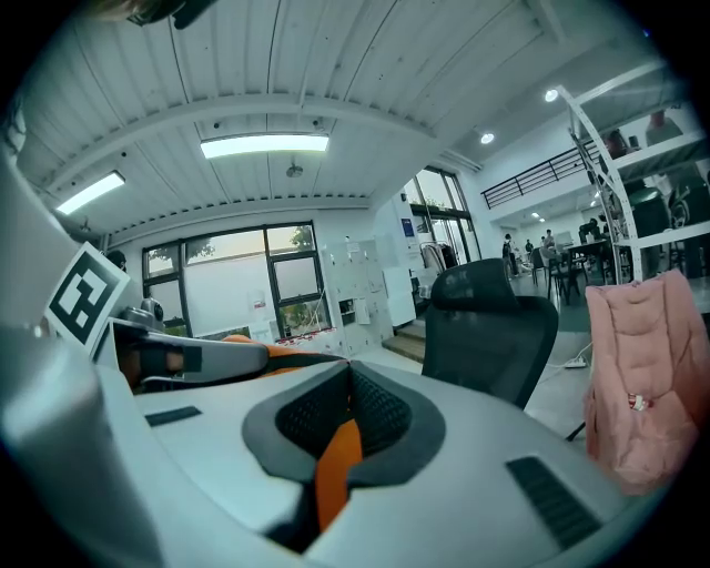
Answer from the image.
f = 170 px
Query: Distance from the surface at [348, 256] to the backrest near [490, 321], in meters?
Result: around 2.373 meters
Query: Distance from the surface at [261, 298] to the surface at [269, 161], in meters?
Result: around 1.928 meters
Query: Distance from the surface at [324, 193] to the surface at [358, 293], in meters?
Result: around 1.964 meters
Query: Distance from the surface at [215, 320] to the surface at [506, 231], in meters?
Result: around 7.949 meters
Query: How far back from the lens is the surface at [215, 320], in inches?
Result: around 98.2 inches
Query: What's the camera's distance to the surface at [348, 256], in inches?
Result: around 106.2 inches
